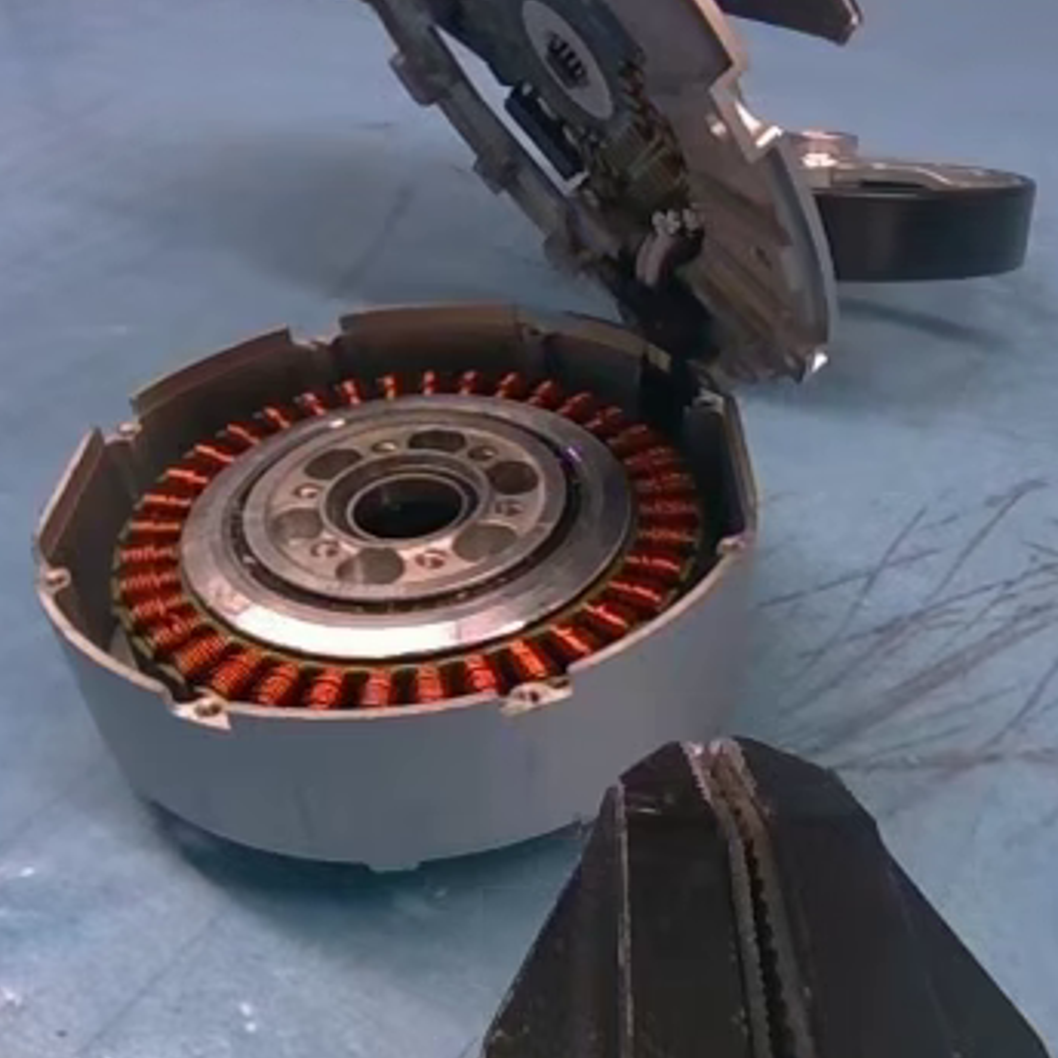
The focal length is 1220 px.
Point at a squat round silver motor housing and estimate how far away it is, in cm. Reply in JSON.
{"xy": [413, 782], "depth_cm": 13.3}
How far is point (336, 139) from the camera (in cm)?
33.9
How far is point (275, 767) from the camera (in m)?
0.133
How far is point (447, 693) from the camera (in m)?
0.144
